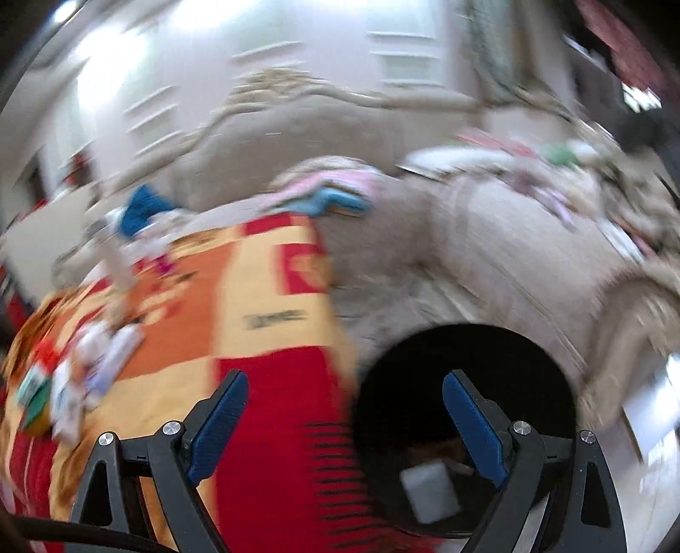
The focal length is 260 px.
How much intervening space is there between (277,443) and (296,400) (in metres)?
0.038

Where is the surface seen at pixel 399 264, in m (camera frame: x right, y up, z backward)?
(0.267, 0.174, -1.187)

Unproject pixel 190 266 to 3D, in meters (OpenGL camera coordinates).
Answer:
(-0.291, 0.070, -0.441)

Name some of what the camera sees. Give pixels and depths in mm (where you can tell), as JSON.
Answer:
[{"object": "beige quilted sofa", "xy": [510, 238], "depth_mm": 635}, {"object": "white block", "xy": [429, 494]}, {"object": "black bin", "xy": [425, 383]}]

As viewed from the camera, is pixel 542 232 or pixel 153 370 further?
pixel 542 232

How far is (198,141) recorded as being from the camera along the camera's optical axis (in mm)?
1336

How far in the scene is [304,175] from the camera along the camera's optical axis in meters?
1.064

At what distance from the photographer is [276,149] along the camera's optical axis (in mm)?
1343

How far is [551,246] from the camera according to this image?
1.648 feet

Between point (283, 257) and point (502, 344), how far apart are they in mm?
318

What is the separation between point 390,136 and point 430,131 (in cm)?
29.5

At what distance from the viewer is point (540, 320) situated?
1.722 feet

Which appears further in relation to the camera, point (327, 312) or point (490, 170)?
point (490, 170)

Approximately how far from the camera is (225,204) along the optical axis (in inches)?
58.79

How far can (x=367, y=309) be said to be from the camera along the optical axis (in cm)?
105.4

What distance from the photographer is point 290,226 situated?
507 millimetres

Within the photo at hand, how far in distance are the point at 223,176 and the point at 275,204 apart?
2.334 ft

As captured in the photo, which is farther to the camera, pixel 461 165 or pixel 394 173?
pixel 394 173
